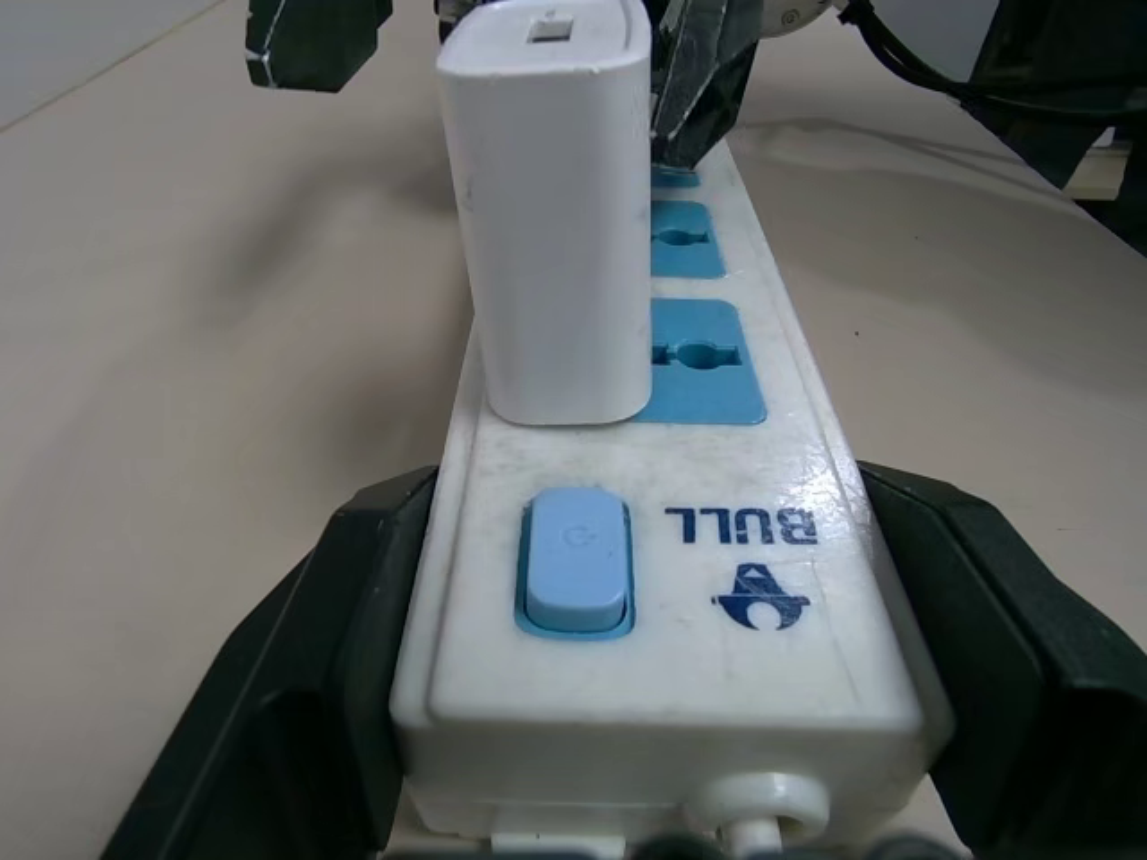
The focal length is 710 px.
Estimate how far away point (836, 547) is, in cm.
8.1
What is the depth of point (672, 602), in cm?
7.5
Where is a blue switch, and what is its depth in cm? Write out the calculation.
Pixel: (574, 563)
Edges: (522, 561), (631, 561)
Size in the image = 631 - 522 = 109 px
Physical size: about 1.2 cm
Depth = focal length * physical size / size in the image = 710 * 1.2 / 109 = 7.8 cm
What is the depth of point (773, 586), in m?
0.08
